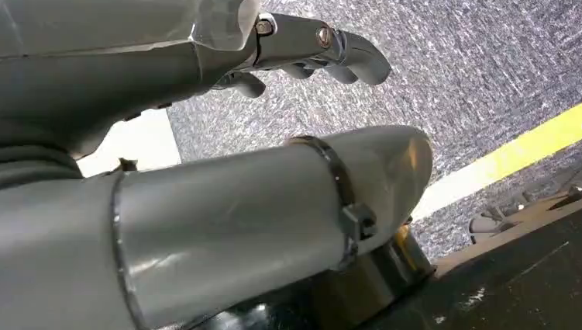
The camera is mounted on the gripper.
Looking at this photo, what's the depth of pixel (x=545, y=244)?
[1] 9.1 cm
[2] 2.1 cm
[3] 18.9 cm
[4] 4.4 cm
Answer: 1
I want to know how far pixel (x=545, y=244) is from pixel (x=523, y=78).
[1] 47.7 cm
[2] 128.0 cm
[3] 78.1 cm
Answer: 1
How much more depth does pixel (x=423, y=227) have than pixel (x=452, y=292)?
[1] 50.1 cm
[2] 31.9 cm
[3] 78.7 cm
Answer: 1
Identify the one closer to the camera: pixel (x=523, y=78) or pixel (x=298, y=104).
[1] pixel (x=298, y=104)
[2] pixel (x=523, y=78)
Answer: 2
Find the depth of pixel (x=542, y=300).
[1] 8.2 cm
[2] 5.8 cm
Answer: 1
